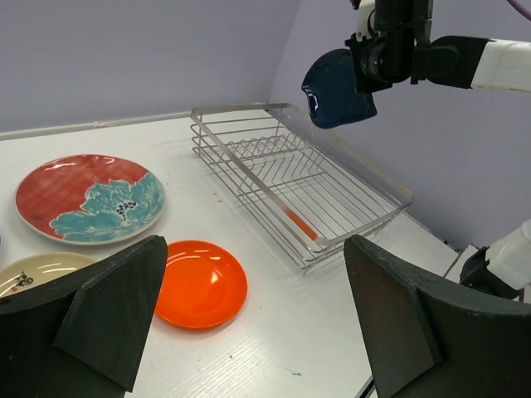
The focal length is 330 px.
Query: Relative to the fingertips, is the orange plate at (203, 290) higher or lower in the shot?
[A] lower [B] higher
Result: A
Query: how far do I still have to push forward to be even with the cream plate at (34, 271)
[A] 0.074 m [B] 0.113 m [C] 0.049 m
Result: B
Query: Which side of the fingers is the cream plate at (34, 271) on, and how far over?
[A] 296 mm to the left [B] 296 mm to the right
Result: A
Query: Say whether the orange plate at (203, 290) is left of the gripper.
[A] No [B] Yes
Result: B
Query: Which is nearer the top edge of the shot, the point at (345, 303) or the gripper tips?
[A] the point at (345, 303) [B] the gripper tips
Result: B
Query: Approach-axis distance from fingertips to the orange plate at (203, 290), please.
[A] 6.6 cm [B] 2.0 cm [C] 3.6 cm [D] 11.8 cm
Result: D
